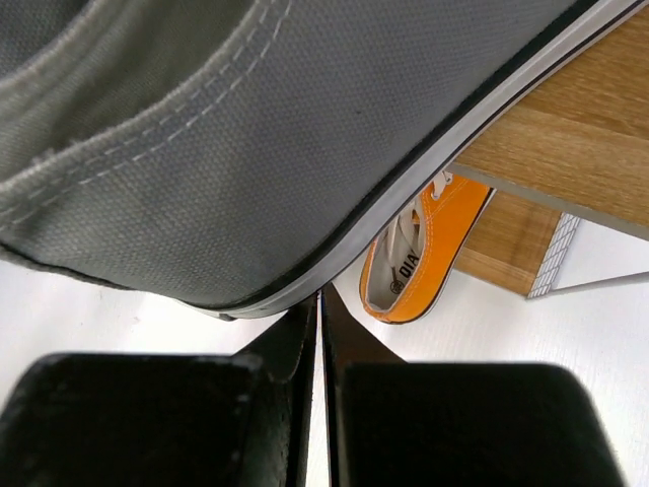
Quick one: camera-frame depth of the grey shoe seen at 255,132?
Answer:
67 millimeters
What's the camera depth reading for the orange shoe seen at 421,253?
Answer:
290 millimeters
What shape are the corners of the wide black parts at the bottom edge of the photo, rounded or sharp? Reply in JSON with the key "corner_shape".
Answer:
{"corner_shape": "rounded"}
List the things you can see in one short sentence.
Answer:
There is a grey shoe, an orange shoe, a wood-grain structure, a white surface and a black gripper.
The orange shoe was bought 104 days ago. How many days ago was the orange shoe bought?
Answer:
The orange shoe was bought 104 days ago.
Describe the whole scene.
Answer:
A grey canvas shoe with a pale sole fills much of the upper left, close to the camera. Behind it, an orange shoe with light laces lies on a white surface beside something with a wood-grain finish. Two black gripper fingers reach in from the bottom edge.
